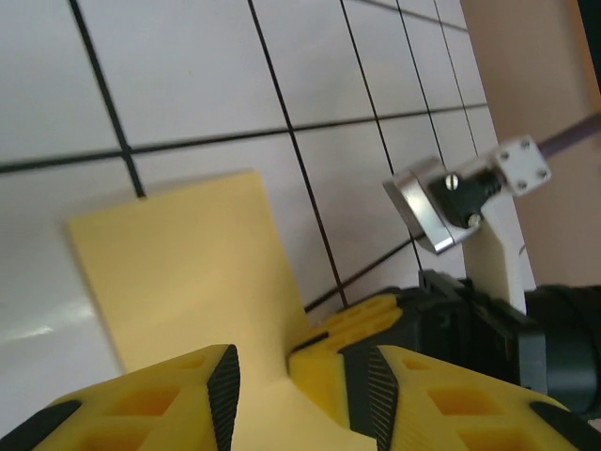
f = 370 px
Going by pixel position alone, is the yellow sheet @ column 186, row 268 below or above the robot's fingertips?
above

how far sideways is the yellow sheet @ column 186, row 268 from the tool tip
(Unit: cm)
5.1 left

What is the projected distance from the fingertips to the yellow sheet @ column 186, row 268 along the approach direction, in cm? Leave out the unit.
6.7

